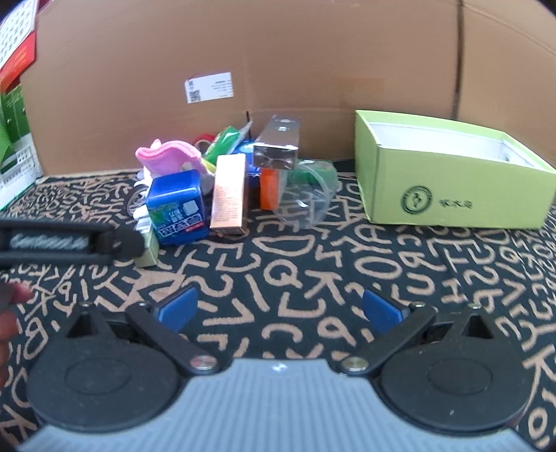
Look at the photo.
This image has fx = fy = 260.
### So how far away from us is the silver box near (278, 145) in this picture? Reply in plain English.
The depth of the silver box near (278, 145) is 22.1 cm.

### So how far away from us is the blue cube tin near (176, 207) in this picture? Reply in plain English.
The depth of the blue cube tin near (176, 207) is 23.2 cm.

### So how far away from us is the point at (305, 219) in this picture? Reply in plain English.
The depth of the point at (305, 219) is 26.7 cm.

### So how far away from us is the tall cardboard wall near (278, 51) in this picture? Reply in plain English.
The depth of the tall cardboard wall near (278, 51) is 30.1 cm.

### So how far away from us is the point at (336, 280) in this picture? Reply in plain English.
The depth of the point at (336, 280) is 21.2 cm.

